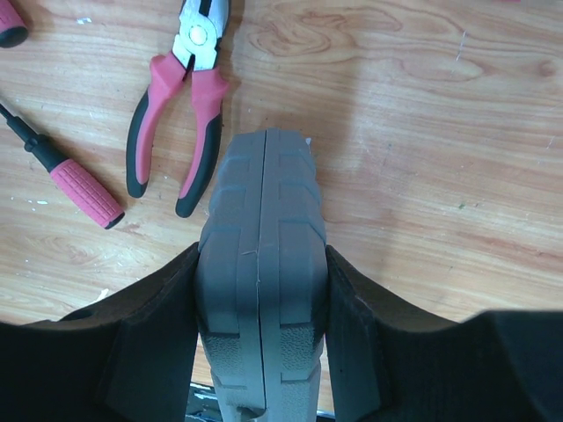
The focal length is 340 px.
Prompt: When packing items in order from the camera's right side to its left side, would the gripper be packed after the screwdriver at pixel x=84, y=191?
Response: no

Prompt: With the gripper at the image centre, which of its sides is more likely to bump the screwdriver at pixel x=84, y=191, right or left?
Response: left

